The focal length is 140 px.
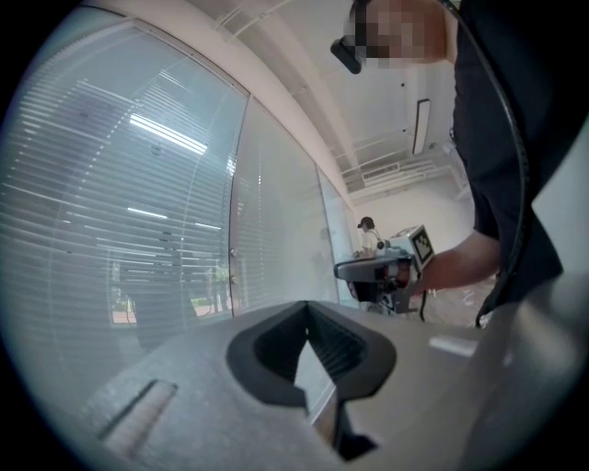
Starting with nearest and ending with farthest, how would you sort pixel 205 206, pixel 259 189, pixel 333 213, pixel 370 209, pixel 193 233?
pixel 193 233 < pixel 205 206 < pixel 259 189 < pixel 333 213 < pixel 370 209

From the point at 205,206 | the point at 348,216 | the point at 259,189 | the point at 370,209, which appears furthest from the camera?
the point at 370,209

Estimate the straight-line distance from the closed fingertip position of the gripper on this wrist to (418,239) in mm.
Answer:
215

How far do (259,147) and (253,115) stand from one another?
281 mm

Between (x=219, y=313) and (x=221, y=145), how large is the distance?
2.186 ft

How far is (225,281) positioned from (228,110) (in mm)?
857

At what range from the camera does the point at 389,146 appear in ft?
7.55

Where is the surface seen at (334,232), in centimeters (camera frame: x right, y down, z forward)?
(39.7, -1.0, 150.7)

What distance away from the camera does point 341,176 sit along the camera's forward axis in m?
3.13

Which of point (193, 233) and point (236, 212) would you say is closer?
point (193, 233)

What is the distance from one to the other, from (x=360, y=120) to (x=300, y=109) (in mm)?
1038

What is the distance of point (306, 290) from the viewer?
2.695 ft

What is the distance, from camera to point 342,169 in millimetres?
3131

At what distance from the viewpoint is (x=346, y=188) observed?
10.539 ft

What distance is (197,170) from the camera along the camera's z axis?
1.356 ft

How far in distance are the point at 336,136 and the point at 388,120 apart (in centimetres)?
99.2

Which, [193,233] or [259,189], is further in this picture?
[259,189]

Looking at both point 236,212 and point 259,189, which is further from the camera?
point 259,189

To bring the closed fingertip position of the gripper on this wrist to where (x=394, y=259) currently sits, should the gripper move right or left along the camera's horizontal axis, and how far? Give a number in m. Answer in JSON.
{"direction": "right", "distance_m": 0.143}

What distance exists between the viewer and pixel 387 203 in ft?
9.85

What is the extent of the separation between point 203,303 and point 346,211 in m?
2.44

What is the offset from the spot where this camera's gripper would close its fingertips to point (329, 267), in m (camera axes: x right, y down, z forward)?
(0.269, 0.248, 1.084)

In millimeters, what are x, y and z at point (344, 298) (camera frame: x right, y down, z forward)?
(482, 685, 1341)

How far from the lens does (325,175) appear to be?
1.78m

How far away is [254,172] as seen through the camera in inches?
26.03

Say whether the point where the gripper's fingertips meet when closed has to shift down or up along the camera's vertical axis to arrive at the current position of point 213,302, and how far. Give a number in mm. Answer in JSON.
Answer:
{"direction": "down", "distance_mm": 164}

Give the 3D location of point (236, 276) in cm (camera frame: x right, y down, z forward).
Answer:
(-22.0, 15.3, 45.5)
